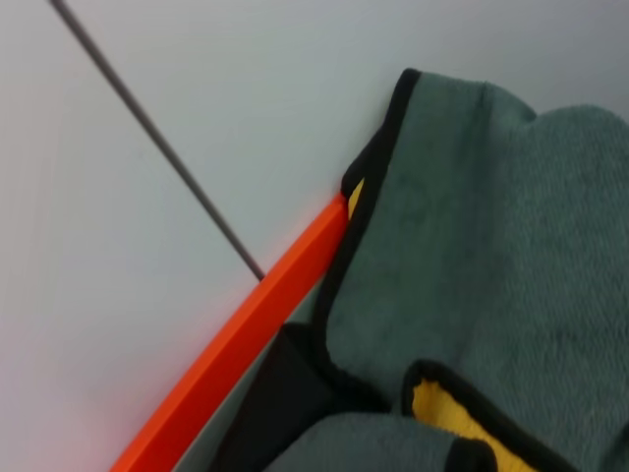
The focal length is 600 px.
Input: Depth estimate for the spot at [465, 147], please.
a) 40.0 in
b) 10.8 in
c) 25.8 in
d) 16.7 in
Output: b) 10.8 in
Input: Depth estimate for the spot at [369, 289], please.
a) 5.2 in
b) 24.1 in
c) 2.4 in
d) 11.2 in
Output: d) 11.2 in
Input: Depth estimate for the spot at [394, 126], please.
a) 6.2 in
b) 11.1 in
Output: b) 11.1 in
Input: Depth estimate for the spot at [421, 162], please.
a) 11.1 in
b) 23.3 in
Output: a) 11.1 in
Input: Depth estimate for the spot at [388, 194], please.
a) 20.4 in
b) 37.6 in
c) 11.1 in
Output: c) 11.1 in
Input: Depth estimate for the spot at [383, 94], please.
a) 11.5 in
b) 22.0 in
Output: a) 11.5 in
